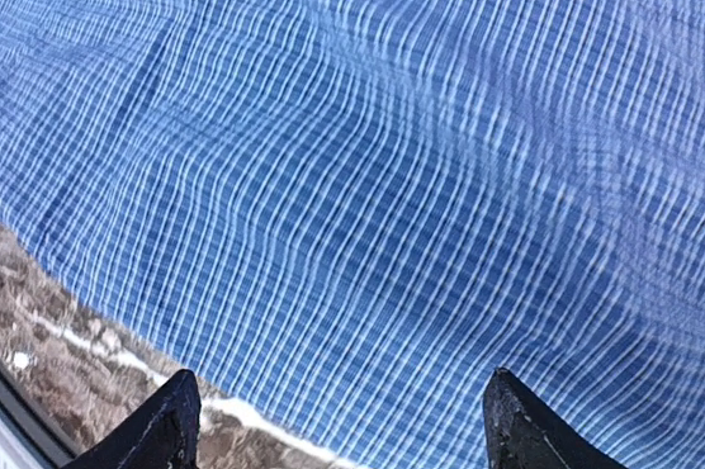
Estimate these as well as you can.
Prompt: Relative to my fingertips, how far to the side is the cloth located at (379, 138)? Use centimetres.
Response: right 1.4 cm

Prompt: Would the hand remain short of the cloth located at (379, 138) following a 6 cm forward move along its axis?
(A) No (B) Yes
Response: B

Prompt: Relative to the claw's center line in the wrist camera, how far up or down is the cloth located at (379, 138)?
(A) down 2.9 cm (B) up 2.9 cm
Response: B

